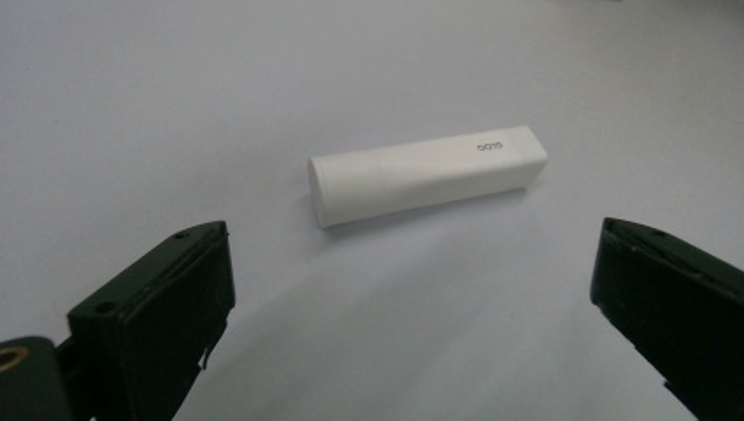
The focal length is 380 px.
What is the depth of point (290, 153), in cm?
16.0
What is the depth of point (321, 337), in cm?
12.2
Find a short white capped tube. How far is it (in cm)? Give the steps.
Pixel: (427, 174)
Edges: (310, 193), (546, 158)
Span in pixels = √((546 − 310)² + (193 − 158)²) = 239 px
Real span ≈ 9.1 cm
Depth = focal length × real span / span in pixels = 380 × 9.1 / 239 = 14.5 cm
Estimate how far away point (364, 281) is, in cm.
13.3
